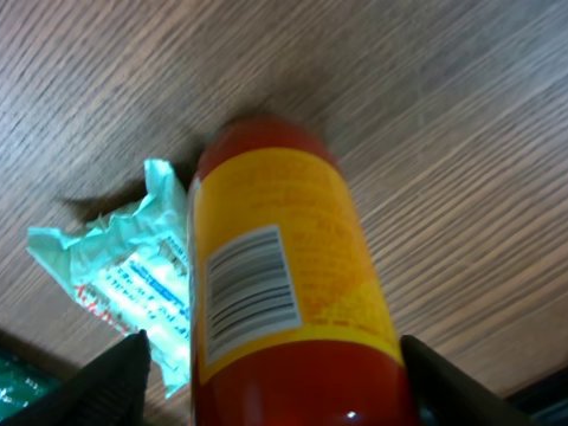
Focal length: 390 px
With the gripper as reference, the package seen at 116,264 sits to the left.
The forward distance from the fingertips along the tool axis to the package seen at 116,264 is 0.06 meters.
